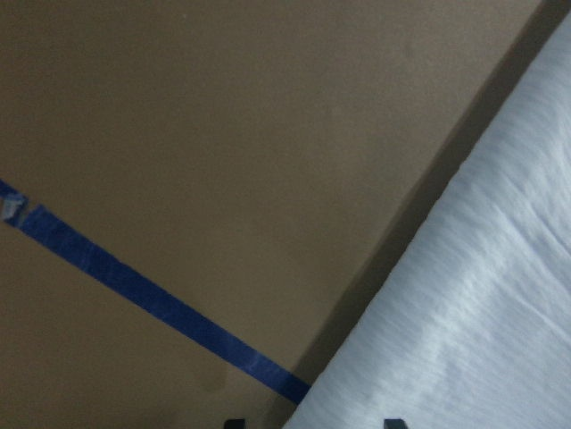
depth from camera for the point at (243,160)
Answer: Roughly 13.9 centimeters.
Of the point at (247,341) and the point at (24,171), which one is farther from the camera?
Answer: My answer is the point at (247,341).
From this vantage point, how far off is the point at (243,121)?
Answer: It's 13.6 centimeters away.
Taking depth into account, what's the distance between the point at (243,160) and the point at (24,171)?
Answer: Estimated: 6.5 centimeters.
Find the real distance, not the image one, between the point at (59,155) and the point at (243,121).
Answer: Somewhere around 5.6 centimeters.
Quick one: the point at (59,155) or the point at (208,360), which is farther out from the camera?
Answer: The point at (208,360) lies farther out.
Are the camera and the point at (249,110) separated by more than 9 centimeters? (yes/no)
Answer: yes
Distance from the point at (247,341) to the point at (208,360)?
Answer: Roughly 1.6 centimeters.
